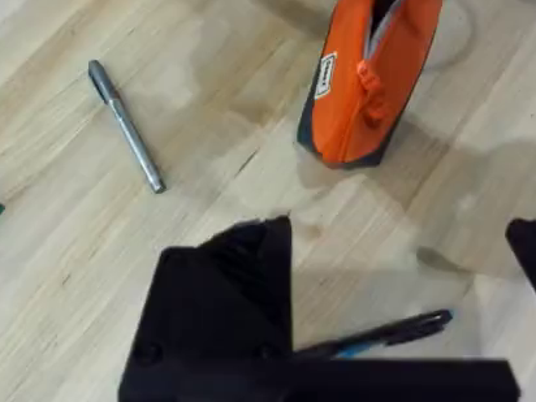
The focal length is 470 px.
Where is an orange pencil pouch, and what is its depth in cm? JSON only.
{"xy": [384, 18], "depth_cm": 34.4}
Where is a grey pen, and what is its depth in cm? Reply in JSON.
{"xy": [109, 96], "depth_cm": 42.2}
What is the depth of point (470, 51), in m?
0.446
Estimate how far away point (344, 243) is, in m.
0.394
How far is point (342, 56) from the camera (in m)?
0.362
